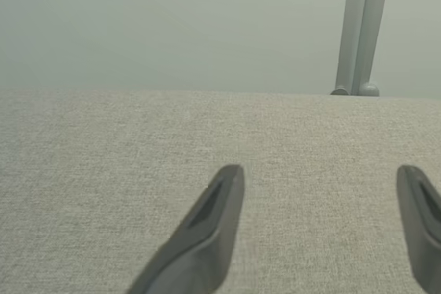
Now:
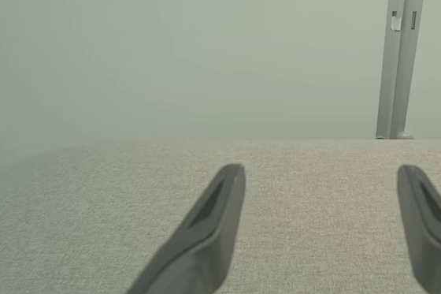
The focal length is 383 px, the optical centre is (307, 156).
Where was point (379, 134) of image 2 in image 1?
[340, 82]
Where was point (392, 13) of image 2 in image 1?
out of view
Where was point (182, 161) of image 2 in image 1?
[32, 125]
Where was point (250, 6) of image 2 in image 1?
out of view
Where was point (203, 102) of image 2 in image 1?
[114, 34]
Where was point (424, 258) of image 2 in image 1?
on the gripper
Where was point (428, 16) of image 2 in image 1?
out of view
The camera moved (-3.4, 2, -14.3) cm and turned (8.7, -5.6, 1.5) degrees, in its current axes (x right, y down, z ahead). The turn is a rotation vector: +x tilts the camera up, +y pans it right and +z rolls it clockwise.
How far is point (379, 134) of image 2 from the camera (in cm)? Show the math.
In image 1: (340, 82)
Lens distortion: small
Without the rotation = (340, 82) rotated by (-8.7, 5.6, -1.5) degrees = (376, 139)
Parallax in y = 139 - 134 = 5 px, too small to triangulate
Depth: about 86.3 cm
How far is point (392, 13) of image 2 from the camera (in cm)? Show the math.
In image 1: out of view, so can't triangulate
Depth: about 74.8 cm
